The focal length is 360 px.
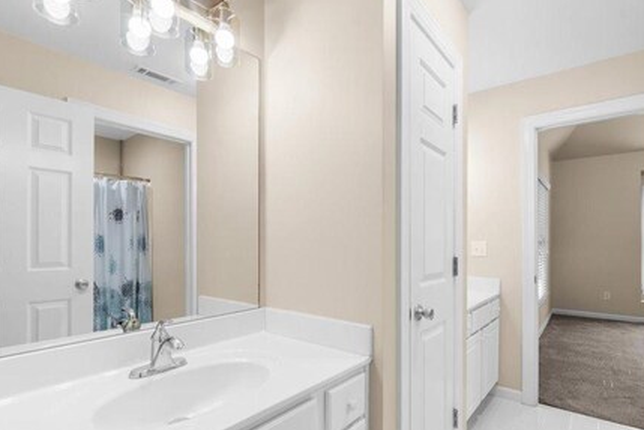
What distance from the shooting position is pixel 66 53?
1.23 m

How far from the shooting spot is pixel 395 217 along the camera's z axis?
1288 mm

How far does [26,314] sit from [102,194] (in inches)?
15.6

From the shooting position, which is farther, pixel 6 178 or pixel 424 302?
pixel 424 302

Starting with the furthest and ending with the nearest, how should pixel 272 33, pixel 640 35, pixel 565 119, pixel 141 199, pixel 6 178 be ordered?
pixel 565 119, pixel 640 35, pixel 272 33, pixel 141 199, pixel 6 178

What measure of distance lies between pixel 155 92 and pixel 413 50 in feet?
3.16

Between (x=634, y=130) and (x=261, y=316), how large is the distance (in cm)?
494

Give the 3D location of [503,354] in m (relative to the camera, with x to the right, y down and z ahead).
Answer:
(1.42, 1.08, 2.59)

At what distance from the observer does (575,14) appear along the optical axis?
198 centimetres

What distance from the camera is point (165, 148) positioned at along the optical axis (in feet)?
4.80

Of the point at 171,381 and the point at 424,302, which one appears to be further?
the point at 424,302

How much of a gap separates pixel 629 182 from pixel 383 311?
5.98 m

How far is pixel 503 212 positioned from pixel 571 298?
4.03m

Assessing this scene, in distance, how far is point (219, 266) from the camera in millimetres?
1536

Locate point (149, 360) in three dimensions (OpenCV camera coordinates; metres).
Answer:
(-0.56, 0.49, 1.25)

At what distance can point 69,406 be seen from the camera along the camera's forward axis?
0.95m

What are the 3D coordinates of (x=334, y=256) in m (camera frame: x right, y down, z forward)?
(0.06, 0.16, 1.37)

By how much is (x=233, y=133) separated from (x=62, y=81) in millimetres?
566

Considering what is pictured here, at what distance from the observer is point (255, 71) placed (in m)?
1.68

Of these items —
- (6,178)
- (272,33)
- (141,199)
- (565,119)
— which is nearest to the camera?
(6,178)

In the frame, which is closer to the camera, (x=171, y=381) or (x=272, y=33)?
(x=171, y=381)

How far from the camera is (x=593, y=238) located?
5.29 meters

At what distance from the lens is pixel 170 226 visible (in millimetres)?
1462
